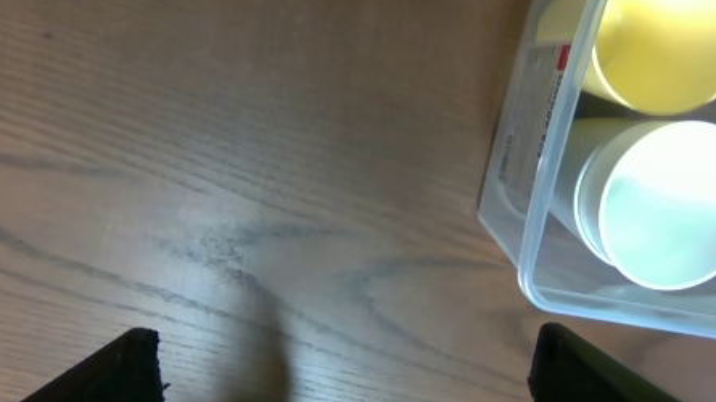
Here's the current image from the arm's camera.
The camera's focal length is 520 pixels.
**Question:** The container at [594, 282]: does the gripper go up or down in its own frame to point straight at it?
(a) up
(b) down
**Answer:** (b) down

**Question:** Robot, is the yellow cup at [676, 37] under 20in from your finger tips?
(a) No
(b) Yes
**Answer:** (b) Yes

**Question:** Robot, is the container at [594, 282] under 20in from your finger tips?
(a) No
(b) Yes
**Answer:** (b) Yes

